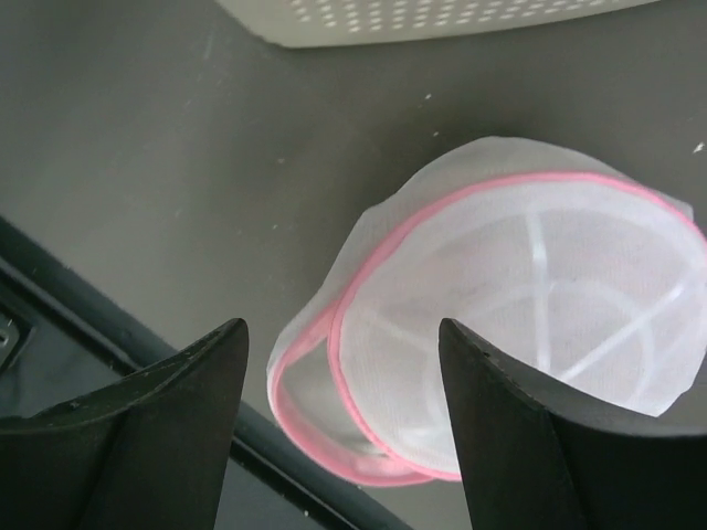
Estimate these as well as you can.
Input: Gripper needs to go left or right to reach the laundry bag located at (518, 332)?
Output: Easy: right.
